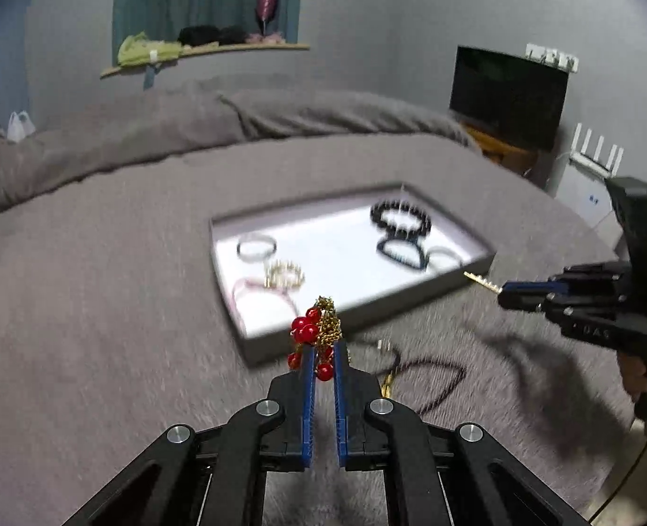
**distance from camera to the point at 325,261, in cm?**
About 32.1 cm.

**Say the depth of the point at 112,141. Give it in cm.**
About 56.1 cm.

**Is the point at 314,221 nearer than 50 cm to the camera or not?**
Yes.

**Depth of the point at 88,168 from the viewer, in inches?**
About 21.4 in.

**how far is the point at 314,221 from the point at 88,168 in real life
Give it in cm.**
About 65.1 cm.

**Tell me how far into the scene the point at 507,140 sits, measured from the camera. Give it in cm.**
About 119.7 cm.

